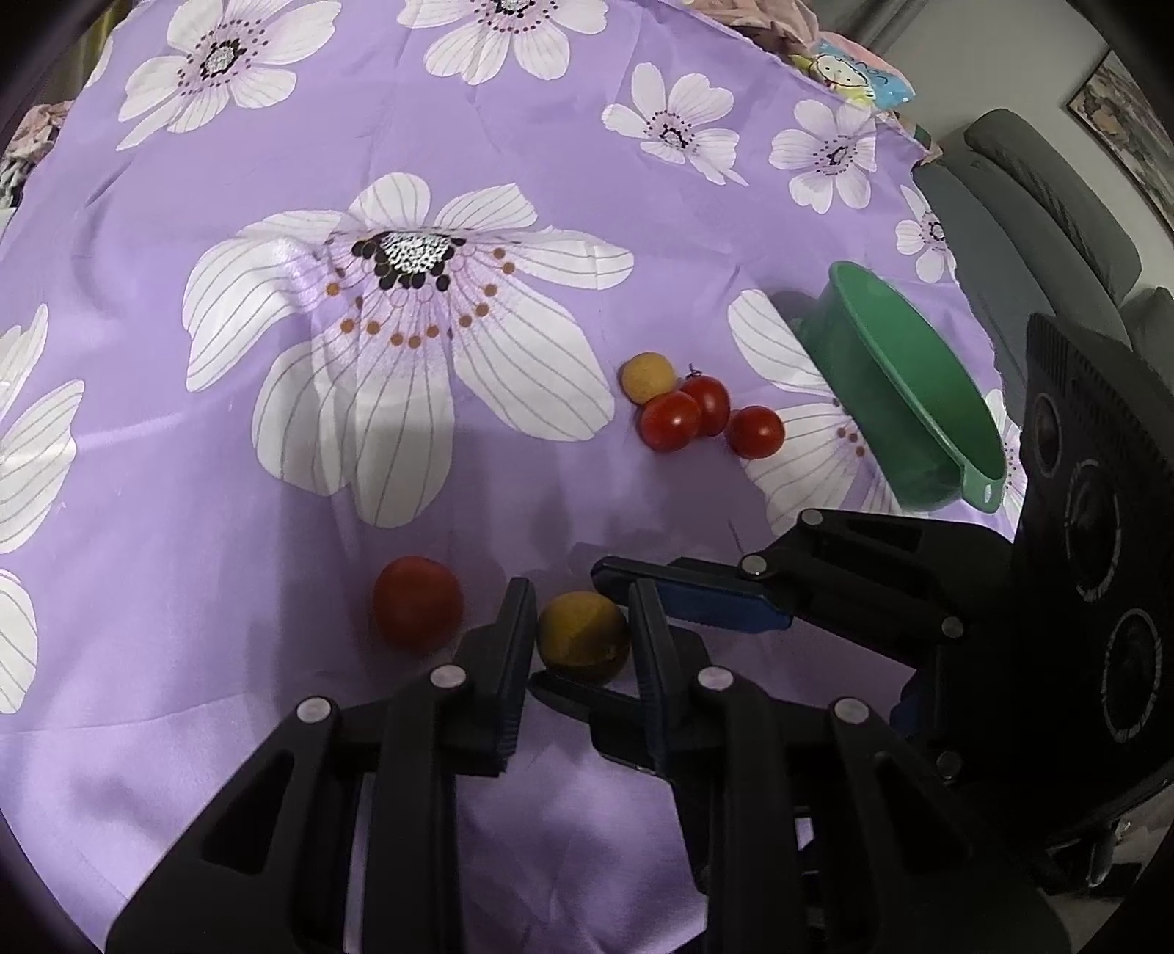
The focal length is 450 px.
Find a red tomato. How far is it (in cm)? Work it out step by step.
Position in the image: (756, 432)
Endpoints: (755, 406), (755, 459)
Apparent span = 459 - 406 = 53 px
Actual span ~ 2.7 cm
Depth = focal length * actual span / apparent span = 450 * 2.7 / 53 = 22.9 cm
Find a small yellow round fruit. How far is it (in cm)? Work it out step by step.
Position in the image: (646, 376)
Endpoints: (622, 388), (671, 364)
Apparent span = sqrt((671 - 622)**2 + (388 - 364)**2) = 55 px
Actual span ~ 2.6 cm
Depth = focal length * actual span / apparent span = 450 * 2.6 / 55 = 21.3 cm
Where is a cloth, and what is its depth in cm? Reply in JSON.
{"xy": [332, 289], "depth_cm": 15.0}
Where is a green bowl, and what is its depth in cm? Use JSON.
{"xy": [927, 425], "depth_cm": 19.4}
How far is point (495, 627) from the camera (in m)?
0.094
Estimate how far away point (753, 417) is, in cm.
21.7
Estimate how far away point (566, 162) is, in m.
0.320
